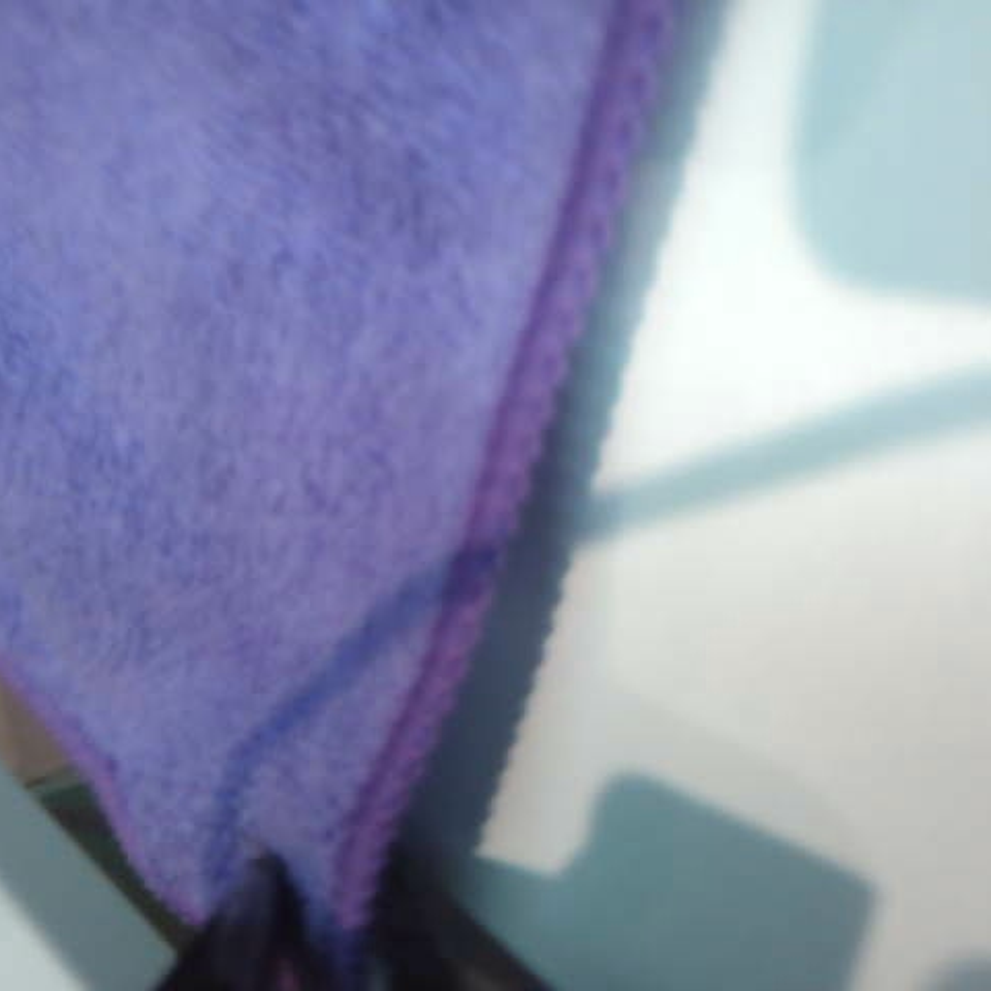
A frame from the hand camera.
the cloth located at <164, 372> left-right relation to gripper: left
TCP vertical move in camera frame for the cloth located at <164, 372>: up
